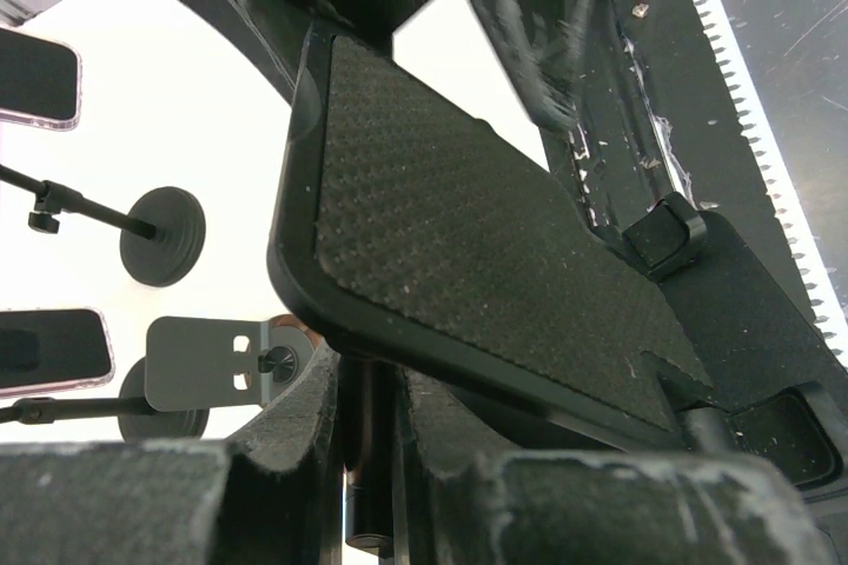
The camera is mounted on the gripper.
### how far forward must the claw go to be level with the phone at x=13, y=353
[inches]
~4 in.

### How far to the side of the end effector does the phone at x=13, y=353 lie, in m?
0.25 m to the left.

